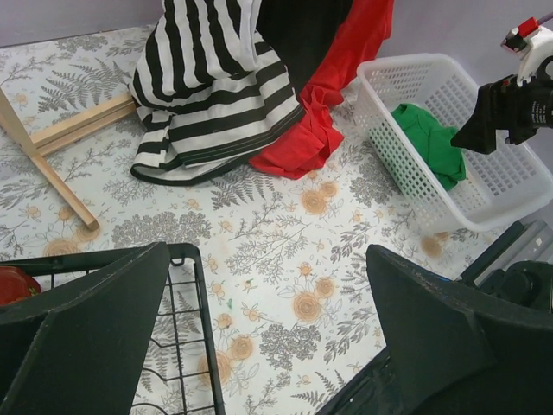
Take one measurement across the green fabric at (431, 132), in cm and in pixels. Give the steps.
Physical size ~ 18.2 cm
Edge pixels: (411, 103), (464, 179)
Apparent size = sqrt((464 - 411)**2 + (179 - 103)**2) = 93 px
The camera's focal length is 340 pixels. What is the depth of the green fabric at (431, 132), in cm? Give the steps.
Distance from the camera = focal length * physical size / apparent size = 340 * 18.2 / 93 = 66.5 cm
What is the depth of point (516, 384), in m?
0.061
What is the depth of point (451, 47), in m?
0.679
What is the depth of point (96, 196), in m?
0.464
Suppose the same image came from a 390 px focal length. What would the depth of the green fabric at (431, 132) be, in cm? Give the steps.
Distance from the camera = focal length * physical size / apparent size = 390 * 18.2 / 93 = 76.3 cm
